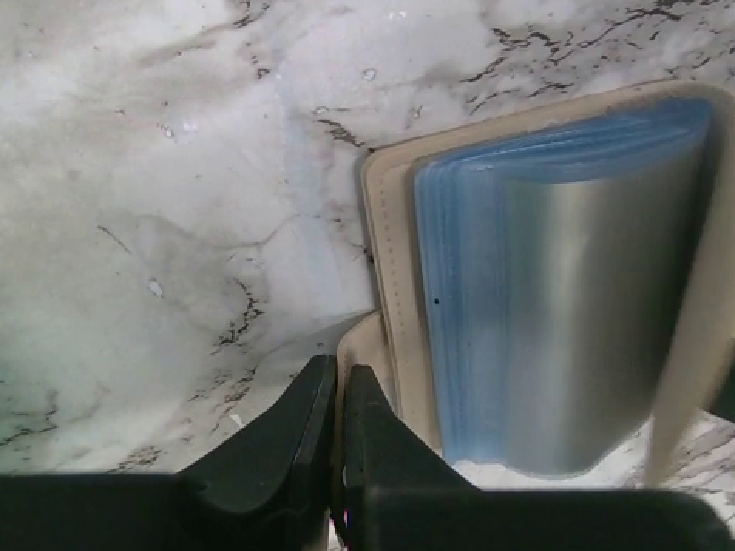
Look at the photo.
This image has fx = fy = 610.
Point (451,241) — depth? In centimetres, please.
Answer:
14.1cm
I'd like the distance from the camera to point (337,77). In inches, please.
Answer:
4.8in
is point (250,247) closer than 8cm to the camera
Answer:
no
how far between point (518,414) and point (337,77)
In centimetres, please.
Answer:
10.0cm
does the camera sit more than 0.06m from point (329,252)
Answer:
yes
